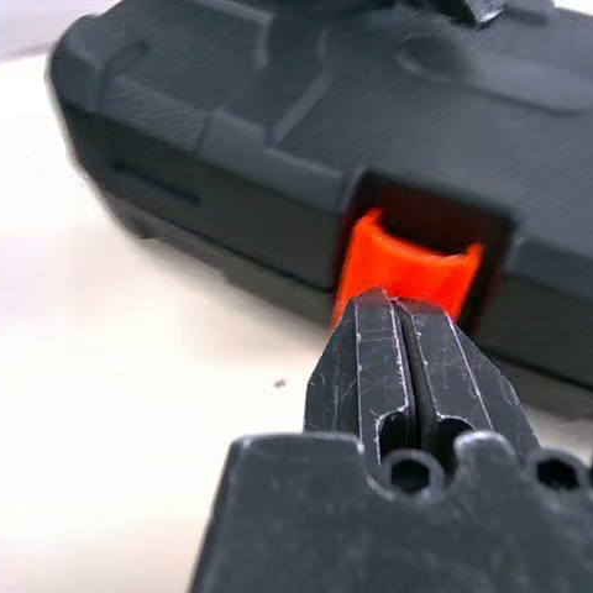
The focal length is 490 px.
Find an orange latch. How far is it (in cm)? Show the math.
Location: (409, 271)
Opposite edges: (345, 264), (466, 294)
Apparent size = √((466 − 345)² + (294 − 264)²) = 125 px
True size ≈ 2.8 cm
Distance from the camera = focal length × true size ÷ apparent size = 490 × 2.8 ÷ 125 = 11.0 cm
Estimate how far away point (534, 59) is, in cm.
14.4
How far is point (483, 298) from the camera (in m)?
0.111
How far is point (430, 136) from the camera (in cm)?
11.6
